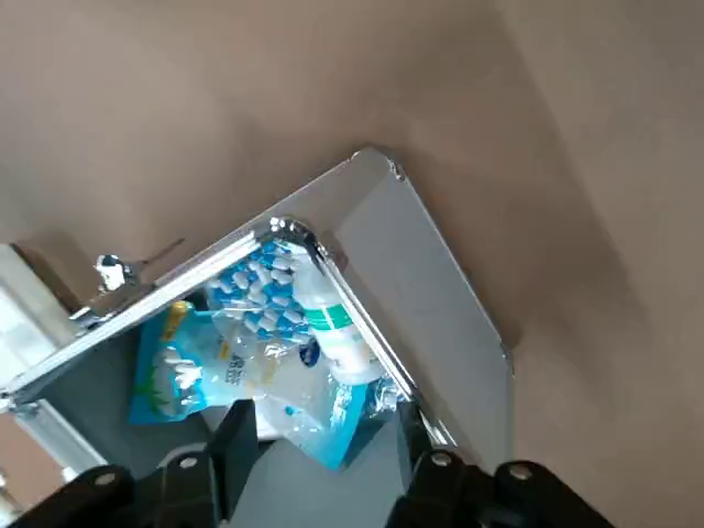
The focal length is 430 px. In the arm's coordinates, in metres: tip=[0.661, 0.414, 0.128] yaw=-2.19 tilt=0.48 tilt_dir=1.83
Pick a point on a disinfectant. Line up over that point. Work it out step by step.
Disinfectant: at (336, 330)
Spot straight below the gripper: (404, 265)
Error right in the image ≈ -0.024 m
Error up in the image ≈ -0.015 m
Image right, in the arm's axes = (cos(yaw), sin(yaw)) = (cos(-2.19), sin(-2.19)) = (-0.580, -0.814)
Image up, in the arm's axes = (-sin(yaw), cos(yaw)) = (0.814, -0.580)
Move = error right × image right + error up × image up = -0.024 × (-0.580, -0.814) + (-0.015) × (0.814, -0.580) = (0.002, 0.028) m
Goal = tip + move = (0.661, 0.414) + (0.002, 0.028) = (0.663, 0.442) m
Distance to move = √(0.002² + 0.028²) = 0.028 m
Lined up before the move (within 0.02 m)? 0.028 ≥ 0.02, so no
